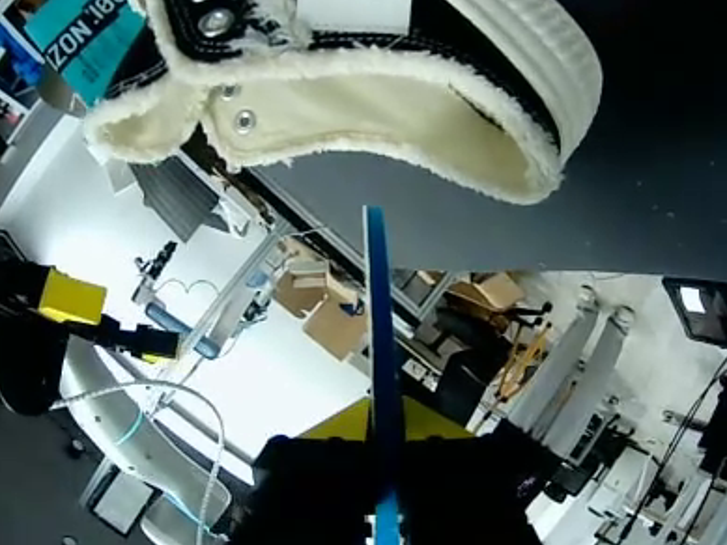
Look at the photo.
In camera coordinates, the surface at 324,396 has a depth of 3.23 metres.
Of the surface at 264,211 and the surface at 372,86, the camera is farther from the surface at 264,211.
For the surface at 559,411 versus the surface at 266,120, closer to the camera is the surface at 266,120.
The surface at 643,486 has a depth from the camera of 2.78 metres.
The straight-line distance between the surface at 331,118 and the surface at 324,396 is 3.28 metres.
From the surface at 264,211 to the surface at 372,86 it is 1.38 metres.
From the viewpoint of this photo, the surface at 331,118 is 0.16 metres away.
